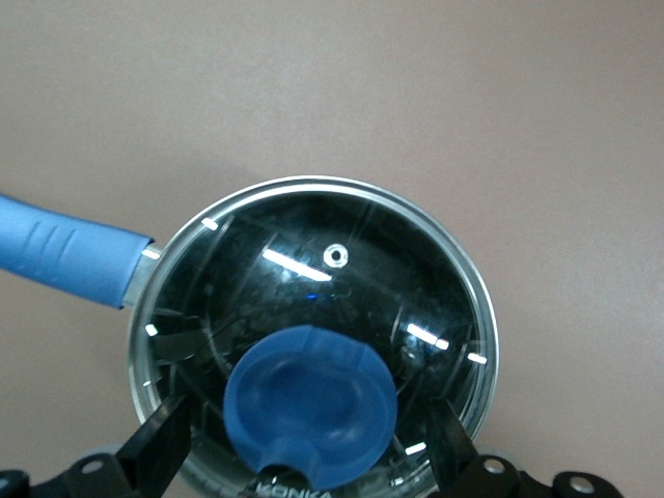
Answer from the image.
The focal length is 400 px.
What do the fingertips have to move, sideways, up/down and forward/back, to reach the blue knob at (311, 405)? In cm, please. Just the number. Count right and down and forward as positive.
(+0.2, -0.7, -1.4)
